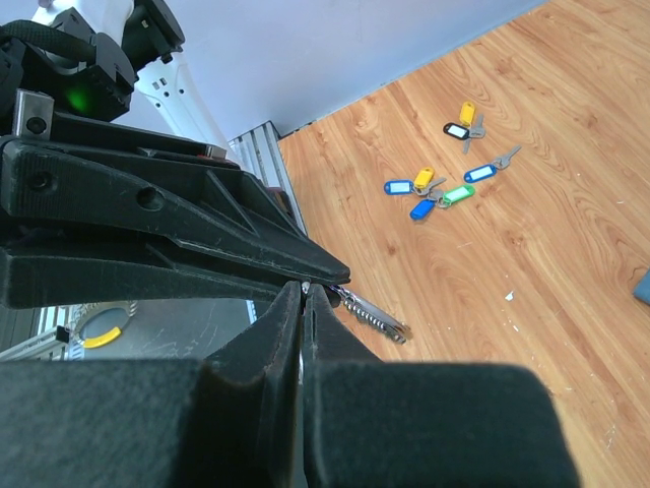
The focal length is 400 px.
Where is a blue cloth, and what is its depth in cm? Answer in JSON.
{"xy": [642, 292], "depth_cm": 44.3}
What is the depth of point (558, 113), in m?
0.610
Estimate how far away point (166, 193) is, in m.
0.142
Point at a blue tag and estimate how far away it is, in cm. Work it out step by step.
Location: (485, 172)
Endpoints: (464, 179), (495, 168)
Apparent span = √((495 - 464)² + (179 - 168)²) = 33 px
Real span ≈ 4.9 cm
Distance from the camera = focal length × real span / apparent span = 400 × 4.9 / 33 = 59.4 cm
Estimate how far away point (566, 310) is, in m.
0.473
